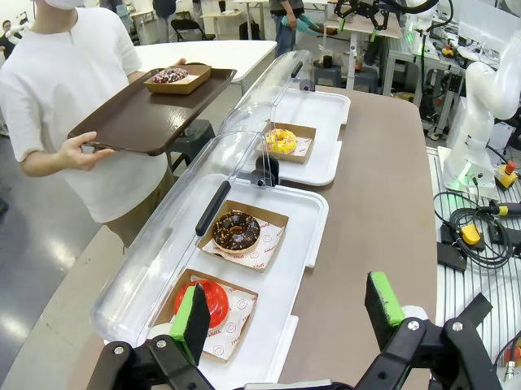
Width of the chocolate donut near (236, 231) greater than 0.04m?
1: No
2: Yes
2
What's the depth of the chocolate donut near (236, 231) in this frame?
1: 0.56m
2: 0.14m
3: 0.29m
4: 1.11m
1
